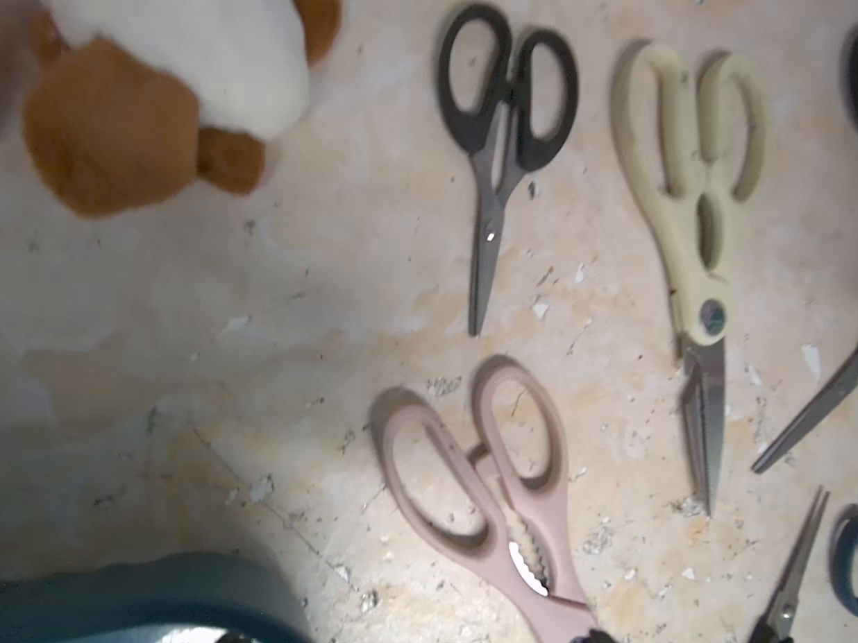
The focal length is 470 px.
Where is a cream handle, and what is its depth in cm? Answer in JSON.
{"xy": [691, 121], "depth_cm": 21.5}
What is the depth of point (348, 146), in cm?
17.3
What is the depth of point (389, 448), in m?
0.177
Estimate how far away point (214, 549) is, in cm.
16.4
